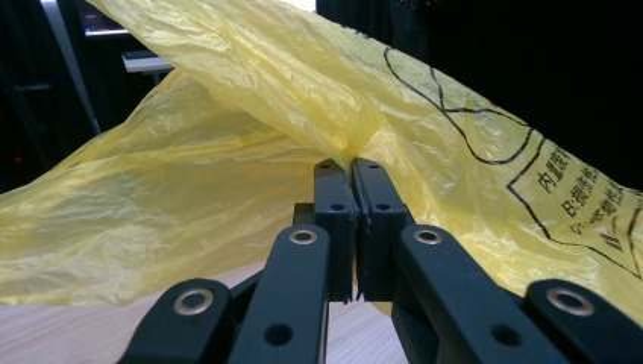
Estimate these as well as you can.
Query: What is the distance between the camera and the spot at pixel (53, 323)? I need it in meters. Use a full sentence.
Result: The z-distance from the camera to the spot at pixel (53, 323) is 0.33 m.
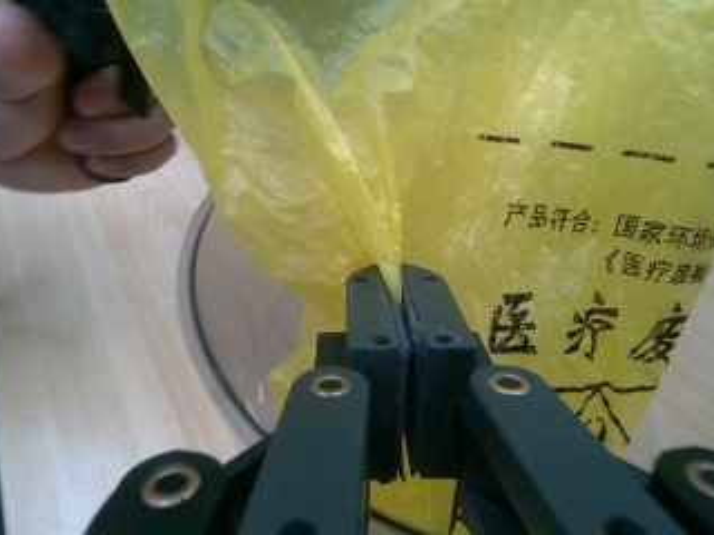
Query: What is the distance between the camera and the spot at pixel (389, 232)? I need it in meters. Use a full sentence.
Result: The z-distance from the camera to the spot at pixel (389, 232) is 0.11 m.
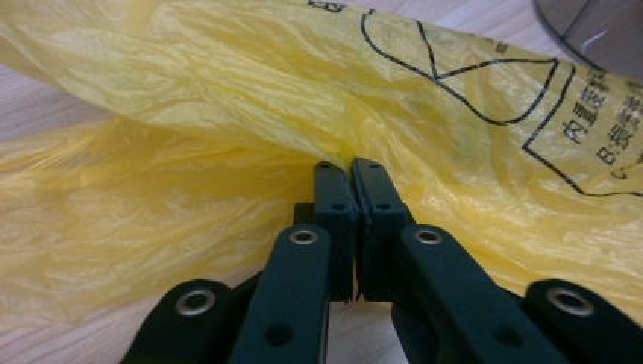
Query: What is the distance between the camera and the spot at pixel (596, 134)? I need it in meters. Use a full sentence.
Result: The z-distance from the camera to the spot at pixel (596, 134) is 0.12 m.
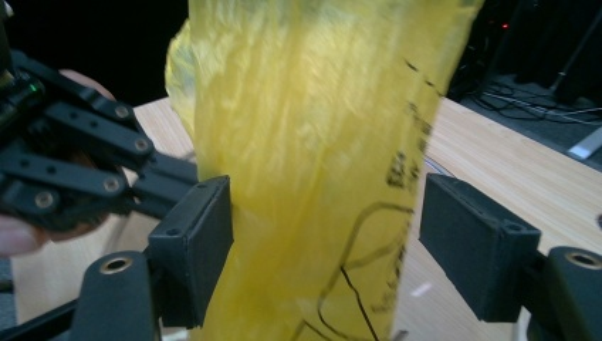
Query: What is the distance between the camera and the spot at pixel (479, 56)? I need it in meters. Use a full sentence.
Result: The z-distance from the camera to the spot at pixel (479, 56) is 1.60 m.
